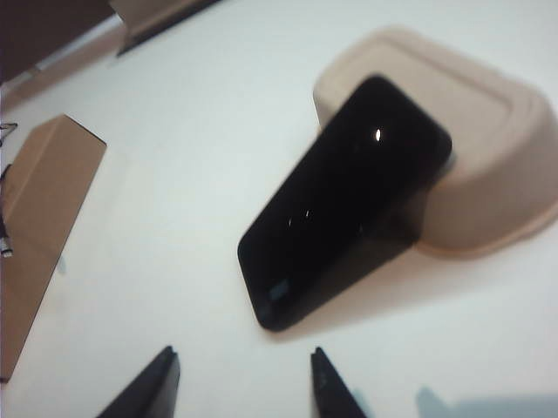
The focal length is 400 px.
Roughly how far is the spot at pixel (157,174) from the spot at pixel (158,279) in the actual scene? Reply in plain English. Straight line: 5.3 inches.
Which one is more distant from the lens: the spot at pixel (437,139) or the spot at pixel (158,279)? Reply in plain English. The spot at pixel (158,279) is further.
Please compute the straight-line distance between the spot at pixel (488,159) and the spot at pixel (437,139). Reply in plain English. It comes to 1.0 inches.
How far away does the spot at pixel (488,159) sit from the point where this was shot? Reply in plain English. Somewhere near 7.3 inches.
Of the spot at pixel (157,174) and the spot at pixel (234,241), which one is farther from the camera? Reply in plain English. It's the spot at pixel (157,174).
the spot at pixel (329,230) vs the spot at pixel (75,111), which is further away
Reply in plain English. It's the spot at pixel (75,111).
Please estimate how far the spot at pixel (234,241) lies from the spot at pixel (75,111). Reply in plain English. Estimated: 19.5 inches.
